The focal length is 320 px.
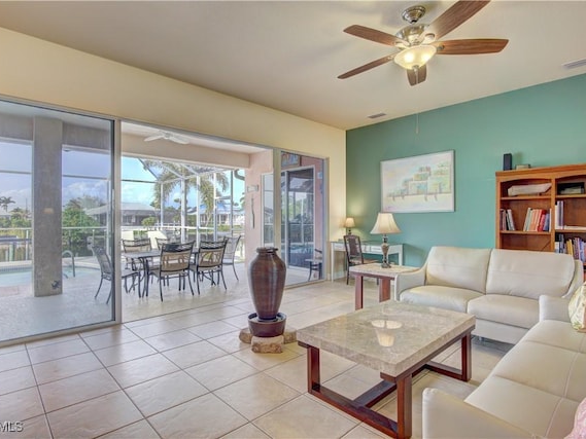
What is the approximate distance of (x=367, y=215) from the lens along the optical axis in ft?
20.2

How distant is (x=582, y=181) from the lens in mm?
4044

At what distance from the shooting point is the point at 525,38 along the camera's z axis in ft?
10.3

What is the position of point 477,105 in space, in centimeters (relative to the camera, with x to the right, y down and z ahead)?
(267, -166, 481)

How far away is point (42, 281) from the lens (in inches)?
126

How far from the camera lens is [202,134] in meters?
4.24

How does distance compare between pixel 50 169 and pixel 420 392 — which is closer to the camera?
pixel 420 392

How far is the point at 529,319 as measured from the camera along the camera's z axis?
265 cm

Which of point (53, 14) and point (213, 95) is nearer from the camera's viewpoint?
point (53, 14)

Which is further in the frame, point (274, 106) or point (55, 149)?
point (274, 106)

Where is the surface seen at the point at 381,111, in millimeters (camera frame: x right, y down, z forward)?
(1425, -1751, 5303)

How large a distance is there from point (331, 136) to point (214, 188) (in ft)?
12.6

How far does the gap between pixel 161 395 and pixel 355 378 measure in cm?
137

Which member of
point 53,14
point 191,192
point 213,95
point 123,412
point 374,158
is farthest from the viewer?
point 191,192

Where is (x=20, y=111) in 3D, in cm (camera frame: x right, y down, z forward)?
(-261, -103, 300)

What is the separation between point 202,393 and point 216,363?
0.45 m

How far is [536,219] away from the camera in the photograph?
420cm

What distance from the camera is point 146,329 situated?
134 inches

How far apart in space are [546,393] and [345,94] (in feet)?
13.0

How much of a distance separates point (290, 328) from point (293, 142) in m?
3.24

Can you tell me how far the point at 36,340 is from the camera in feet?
10.0

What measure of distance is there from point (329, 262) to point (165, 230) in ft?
15.7

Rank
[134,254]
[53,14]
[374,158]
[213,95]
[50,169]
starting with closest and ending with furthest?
[53,14], [50,169], [213,95], [134,254], [374,158]
